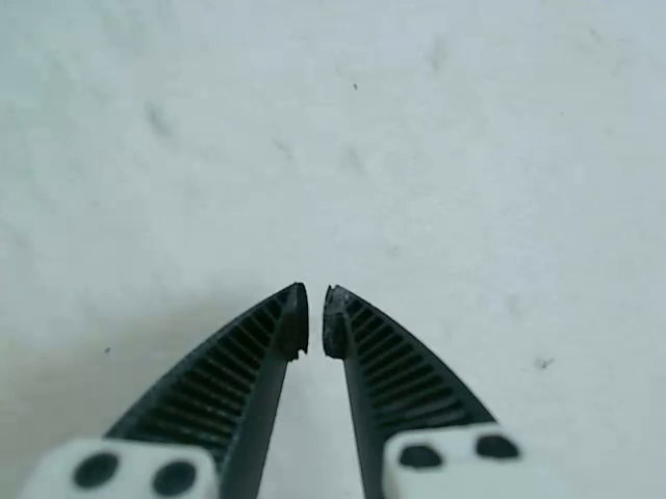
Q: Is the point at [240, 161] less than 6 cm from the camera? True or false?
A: False.
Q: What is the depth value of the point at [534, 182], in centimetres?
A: Estimated at 17.6 cm.
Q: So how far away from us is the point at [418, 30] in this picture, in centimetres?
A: The camera is 17.6 cm from the point at [418, 30].
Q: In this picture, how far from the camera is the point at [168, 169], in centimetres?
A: Estimated at 14.8 cm.
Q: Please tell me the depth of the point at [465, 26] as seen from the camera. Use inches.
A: Looks like 7.1 in.
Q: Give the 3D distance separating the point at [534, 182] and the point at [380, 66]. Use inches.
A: Just about 2.8 in.
